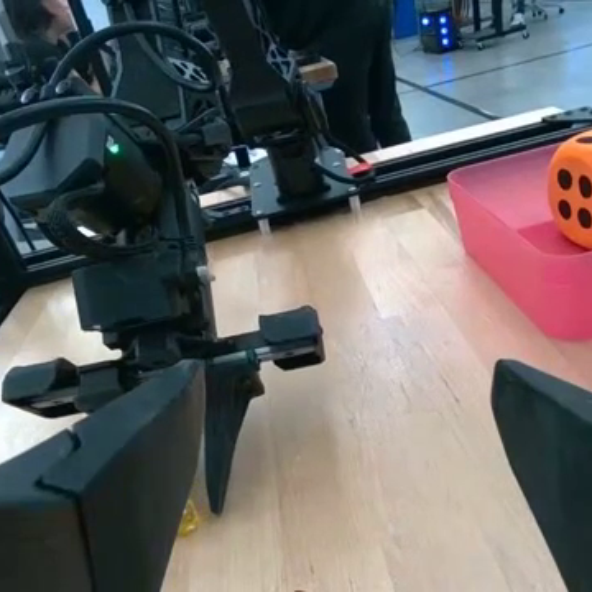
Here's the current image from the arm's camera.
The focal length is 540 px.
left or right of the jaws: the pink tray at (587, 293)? right
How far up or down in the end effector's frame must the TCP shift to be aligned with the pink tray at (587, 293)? 2.2 inches down
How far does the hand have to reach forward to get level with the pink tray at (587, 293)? 7.9 inches
